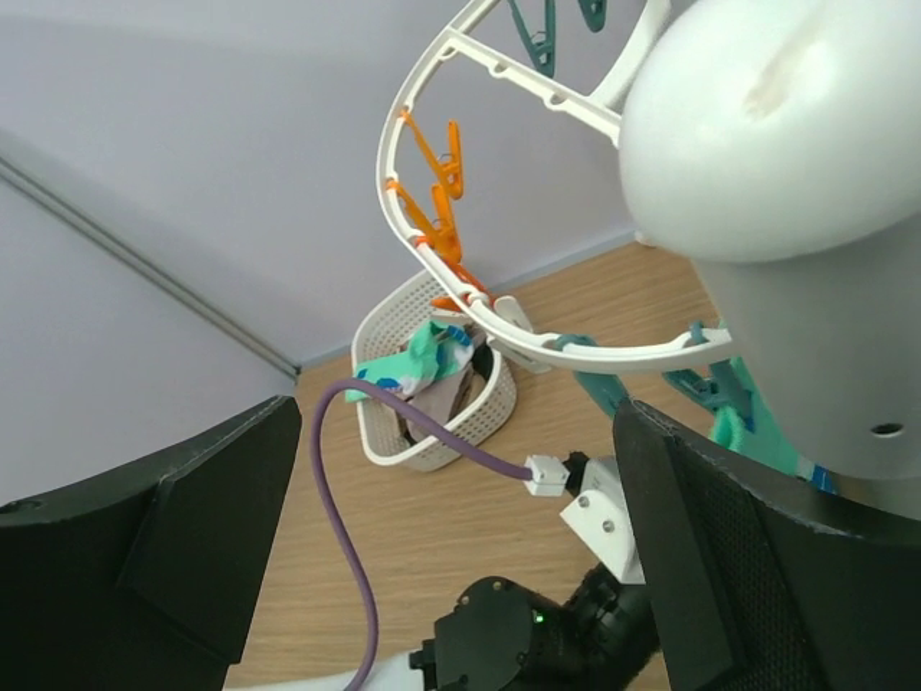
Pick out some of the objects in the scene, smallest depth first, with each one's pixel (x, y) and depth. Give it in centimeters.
- white plastic drying hanger: [392, 219], 35.5 cm
- orange clothespin: [448, 169], 41.6 cm
- teal cloth: [436, 350], 78.9 cm
- white laundry basket: [389, 326], 100.2 cm

